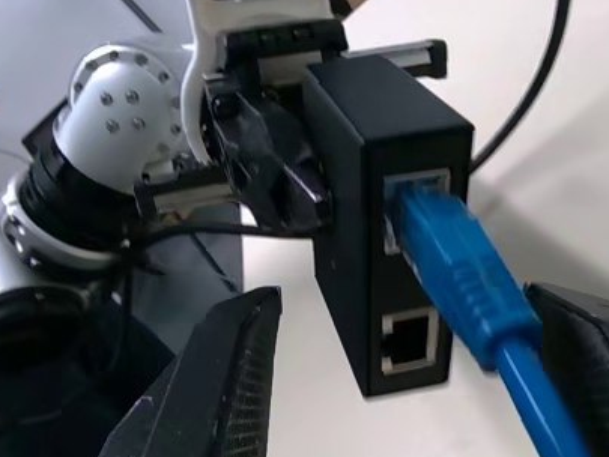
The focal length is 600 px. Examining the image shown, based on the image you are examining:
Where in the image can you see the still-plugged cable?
[471, 286]

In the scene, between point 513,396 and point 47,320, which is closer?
point 513,396

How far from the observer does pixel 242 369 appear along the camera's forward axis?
7.2 cm

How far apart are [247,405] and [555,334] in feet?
0.151

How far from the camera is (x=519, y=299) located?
0.077 metres

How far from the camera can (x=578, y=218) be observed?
0.260m

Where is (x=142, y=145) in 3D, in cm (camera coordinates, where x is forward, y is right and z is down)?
(26.9, -7.2, -3.7)

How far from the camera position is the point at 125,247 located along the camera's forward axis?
31.2 centimetres

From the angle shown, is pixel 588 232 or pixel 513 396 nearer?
pixel 513 396

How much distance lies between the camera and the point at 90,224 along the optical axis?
29.2 cm

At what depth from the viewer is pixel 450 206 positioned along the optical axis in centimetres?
10.1

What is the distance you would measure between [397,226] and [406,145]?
0.015 m

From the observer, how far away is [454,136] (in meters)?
0.106

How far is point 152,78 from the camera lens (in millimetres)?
258

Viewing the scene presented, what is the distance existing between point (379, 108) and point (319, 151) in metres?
0.020

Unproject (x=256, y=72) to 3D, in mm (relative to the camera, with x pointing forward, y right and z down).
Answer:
(171, -14, -44)

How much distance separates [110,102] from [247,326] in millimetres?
205

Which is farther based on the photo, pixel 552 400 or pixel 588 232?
pixel 588 232
